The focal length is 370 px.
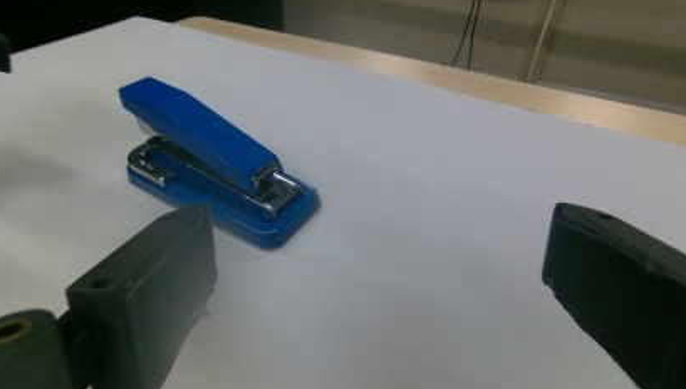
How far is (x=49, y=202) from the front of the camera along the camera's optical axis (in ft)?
0.765

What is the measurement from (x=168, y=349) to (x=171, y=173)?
180mm

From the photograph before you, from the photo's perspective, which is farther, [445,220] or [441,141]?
[441,141]

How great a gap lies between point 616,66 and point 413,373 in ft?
4.647

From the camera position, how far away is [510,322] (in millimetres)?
163

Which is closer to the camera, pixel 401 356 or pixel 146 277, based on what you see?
pixel 146 277

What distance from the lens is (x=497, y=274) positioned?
0.182m

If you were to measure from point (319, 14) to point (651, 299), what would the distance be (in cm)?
163.6

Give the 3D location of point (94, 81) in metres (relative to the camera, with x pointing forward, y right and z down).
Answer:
(0.370, -0.252, -0.115)

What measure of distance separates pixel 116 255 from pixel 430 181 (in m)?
0.198

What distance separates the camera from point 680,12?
1024 mm

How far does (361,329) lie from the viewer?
163 millimetres

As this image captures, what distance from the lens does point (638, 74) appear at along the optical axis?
1.148 metres

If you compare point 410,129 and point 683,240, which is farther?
point 410,129

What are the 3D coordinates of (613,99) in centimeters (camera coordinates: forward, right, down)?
(122.1, 92.0, -32.3)

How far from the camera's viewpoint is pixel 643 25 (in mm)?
1076

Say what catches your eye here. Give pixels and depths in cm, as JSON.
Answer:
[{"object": "stapler", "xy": [217, 163], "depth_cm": 20.0}]

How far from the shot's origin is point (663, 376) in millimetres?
62
